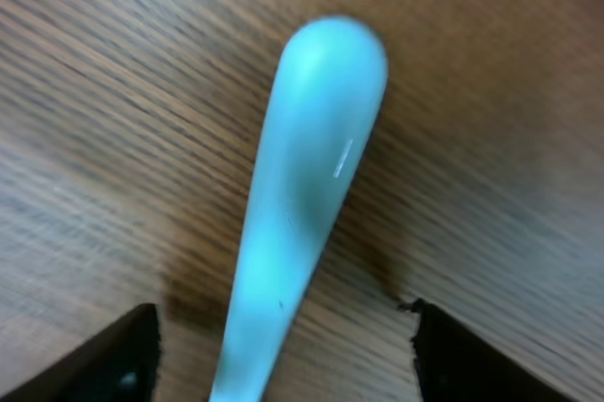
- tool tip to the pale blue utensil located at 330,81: 57 mm
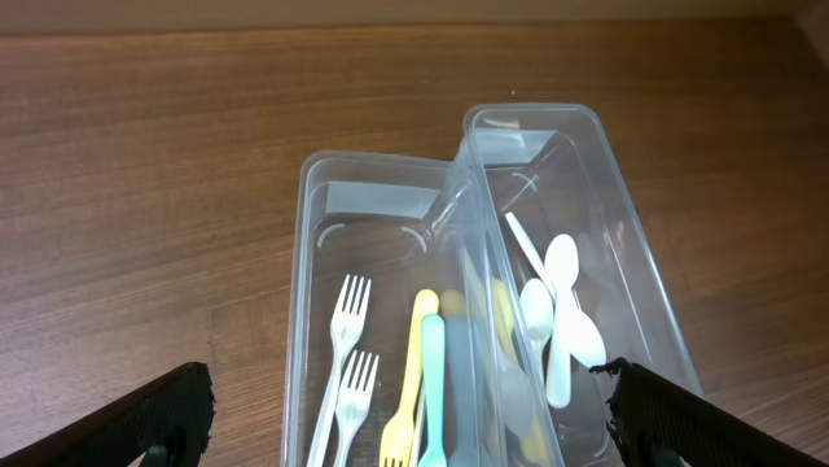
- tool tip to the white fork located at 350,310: 273 mm
